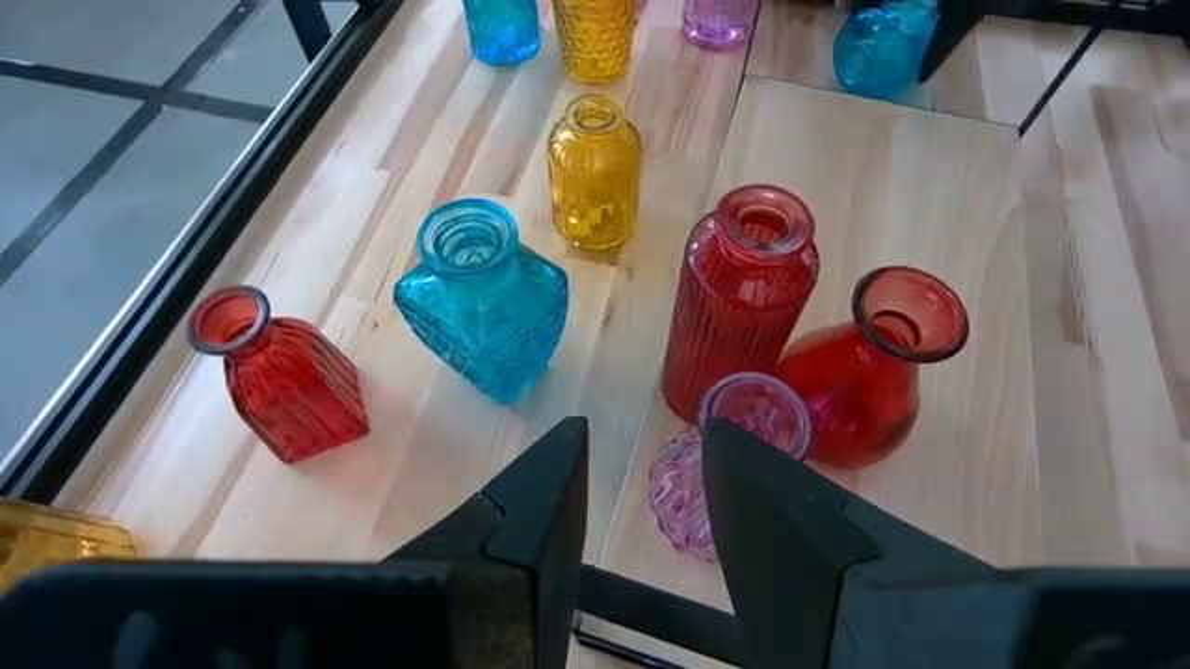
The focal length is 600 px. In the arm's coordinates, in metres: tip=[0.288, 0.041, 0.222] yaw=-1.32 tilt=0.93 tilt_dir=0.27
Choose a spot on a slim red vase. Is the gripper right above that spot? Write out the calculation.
Slim red vase: at (294, 391)
Going straight down, the gripper lands at: (630, 630)
Gap right in the picture ~ -0.170 m
Gap up in the picture ~ 0.101 m
Picture right, in the arm's axes = (cos(yaw), sin(yaw)) = (cos(-1.32), sin(-1.32)) = (0.248, -0.969)
Picture up, in the arm's axes = (-sin(yaw), cos(yaw)) = (0.969, 0.248)
Move = gap right * picture right + gap up * picture up = -0.170 * (0.248, -0.969) + 0.101 * (0.969, 0.248) = (0.056, 0.190) m
Goal = tip + move = (0.288, 0.041) + (0.056, 0.190) = (0.344, 0.231) m
Distance to move = sqrt(0.056**2 + 0.190**2) = 0.198 m
Lined up (within 0.02 m)? 0.198 >= 0.02, so no
